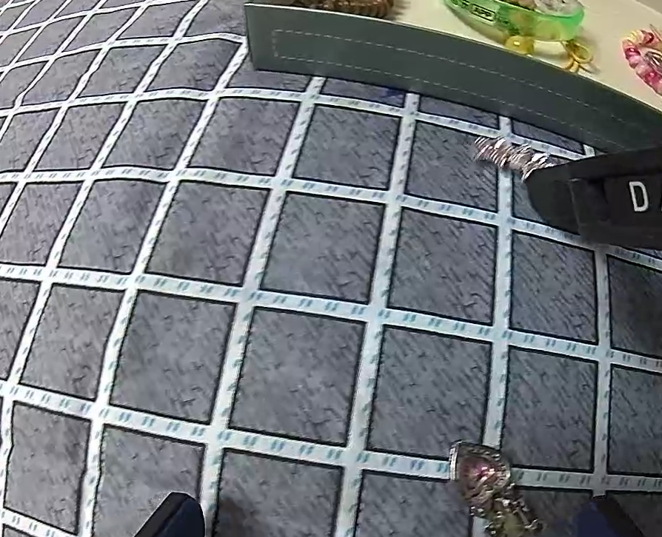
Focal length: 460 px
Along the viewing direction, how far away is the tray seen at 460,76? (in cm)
~16.1 centimetres
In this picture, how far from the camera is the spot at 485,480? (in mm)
~112 millimetres
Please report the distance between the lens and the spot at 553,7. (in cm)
~19.9 centimetres
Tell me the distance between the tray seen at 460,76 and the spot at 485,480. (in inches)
~5.6 inches
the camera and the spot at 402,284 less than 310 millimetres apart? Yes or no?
Yes
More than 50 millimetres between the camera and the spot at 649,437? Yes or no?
Yes
